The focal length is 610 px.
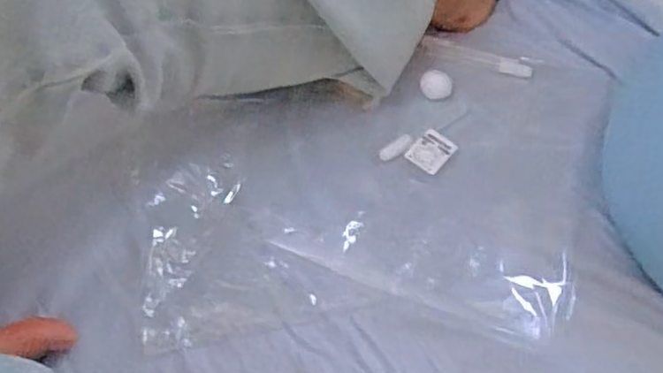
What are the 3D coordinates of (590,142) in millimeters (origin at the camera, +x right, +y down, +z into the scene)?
(225, -38, 532)

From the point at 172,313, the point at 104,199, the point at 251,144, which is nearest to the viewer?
the point at 172,313

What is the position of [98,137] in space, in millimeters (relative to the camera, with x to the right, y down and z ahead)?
(-190, -40, 500)

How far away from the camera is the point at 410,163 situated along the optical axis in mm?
514

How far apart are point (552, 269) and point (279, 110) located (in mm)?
264

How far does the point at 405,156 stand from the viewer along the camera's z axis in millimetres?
517

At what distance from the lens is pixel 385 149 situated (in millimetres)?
521

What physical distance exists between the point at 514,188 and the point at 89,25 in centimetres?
34.6

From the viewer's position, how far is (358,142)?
1.745 ft

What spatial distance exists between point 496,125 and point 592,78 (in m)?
0.118

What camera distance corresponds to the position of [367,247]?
1.537 feet

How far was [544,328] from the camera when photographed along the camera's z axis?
0.434m

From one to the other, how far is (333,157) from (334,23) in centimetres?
11.1

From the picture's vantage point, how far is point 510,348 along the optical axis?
425mm

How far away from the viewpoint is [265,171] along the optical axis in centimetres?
50.5

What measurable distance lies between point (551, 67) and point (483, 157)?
5.82 inches

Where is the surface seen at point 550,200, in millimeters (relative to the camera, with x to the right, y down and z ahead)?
(178, 11, 500)

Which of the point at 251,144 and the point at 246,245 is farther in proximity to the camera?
the point at 251,144

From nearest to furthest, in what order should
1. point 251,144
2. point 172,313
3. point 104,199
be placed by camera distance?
point 172,313 < point 104,199 < point 251,144

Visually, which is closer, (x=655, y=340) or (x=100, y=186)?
(x=655, y=340)

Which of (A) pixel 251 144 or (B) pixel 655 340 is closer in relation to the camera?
(B) pixel 655 340

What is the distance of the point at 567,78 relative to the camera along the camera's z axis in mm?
592

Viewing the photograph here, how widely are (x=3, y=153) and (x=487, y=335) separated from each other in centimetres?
33.2
